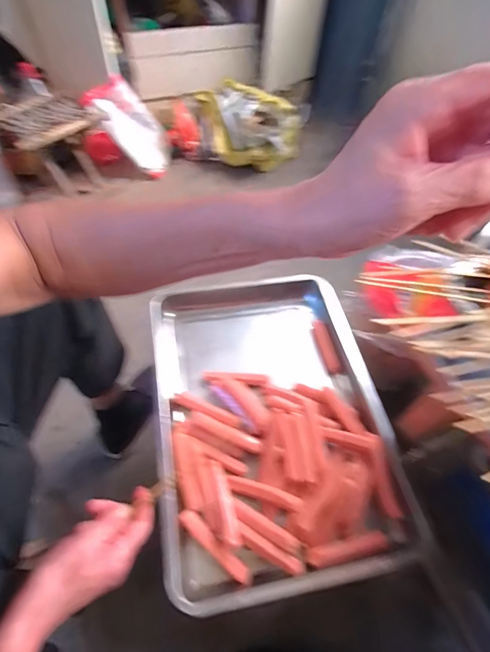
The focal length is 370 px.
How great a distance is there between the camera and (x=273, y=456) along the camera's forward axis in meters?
0.550

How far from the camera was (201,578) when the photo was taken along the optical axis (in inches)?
18.67

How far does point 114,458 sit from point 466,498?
69.1cm

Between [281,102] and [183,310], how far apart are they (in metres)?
1.044

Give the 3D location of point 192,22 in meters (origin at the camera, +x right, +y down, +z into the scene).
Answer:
(-0.179, -1.032, 1.265)

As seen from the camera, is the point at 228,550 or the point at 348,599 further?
the point at 348,599

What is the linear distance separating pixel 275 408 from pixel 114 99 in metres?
1.083

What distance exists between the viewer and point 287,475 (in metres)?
0.523

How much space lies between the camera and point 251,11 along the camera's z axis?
51.03 inches

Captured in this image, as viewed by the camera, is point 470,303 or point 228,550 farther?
point 228,550

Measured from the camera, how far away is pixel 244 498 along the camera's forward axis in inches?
20.49

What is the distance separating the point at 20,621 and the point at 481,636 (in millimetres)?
661

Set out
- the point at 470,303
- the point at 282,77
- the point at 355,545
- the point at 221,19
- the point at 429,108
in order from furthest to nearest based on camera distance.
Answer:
the point at 282,77 > the point at 221,19 > the point at 355,545 > the point at 470,303 > the point at 429,108

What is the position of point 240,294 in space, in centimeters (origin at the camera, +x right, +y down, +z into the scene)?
(-0.8, -6.0, 71.4)

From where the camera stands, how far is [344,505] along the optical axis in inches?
19.63

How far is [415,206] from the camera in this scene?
0.586 ft

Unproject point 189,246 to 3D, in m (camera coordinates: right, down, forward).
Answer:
(-0.039, -0.056, 0.262)

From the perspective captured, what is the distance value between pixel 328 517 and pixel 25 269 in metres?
0.454

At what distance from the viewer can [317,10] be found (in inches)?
52.64

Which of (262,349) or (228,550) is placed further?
(262,349)

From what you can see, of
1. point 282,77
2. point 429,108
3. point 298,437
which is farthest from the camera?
point 282,77

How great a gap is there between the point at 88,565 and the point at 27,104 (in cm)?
127.6

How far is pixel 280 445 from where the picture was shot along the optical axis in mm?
558
